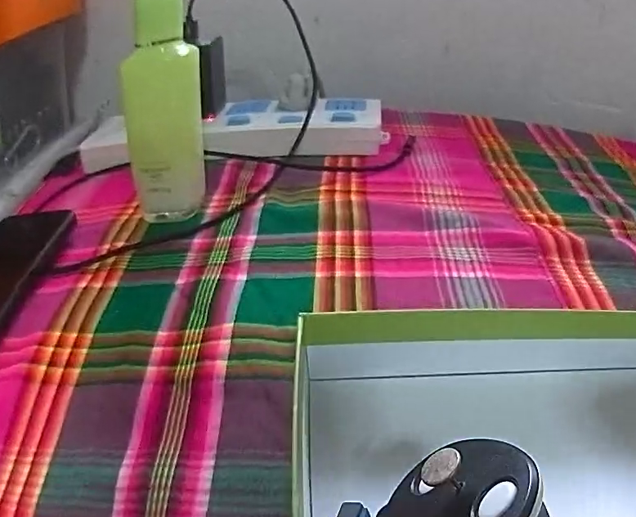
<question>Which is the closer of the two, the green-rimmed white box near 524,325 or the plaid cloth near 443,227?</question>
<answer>The green-rimmed white box.</answer>
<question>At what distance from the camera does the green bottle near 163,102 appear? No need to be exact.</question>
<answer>280 mm.</answer>
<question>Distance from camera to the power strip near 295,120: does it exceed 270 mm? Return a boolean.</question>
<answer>True</answer>
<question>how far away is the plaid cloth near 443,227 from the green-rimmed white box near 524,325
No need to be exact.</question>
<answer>118 mm.</answer>
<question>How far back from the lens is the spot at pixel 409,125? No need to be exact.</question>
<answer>452 mm.</answer>
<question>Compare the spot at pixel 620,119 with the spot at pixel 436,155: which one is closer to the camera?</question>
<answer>The spot at pixel 436,155.</answer>
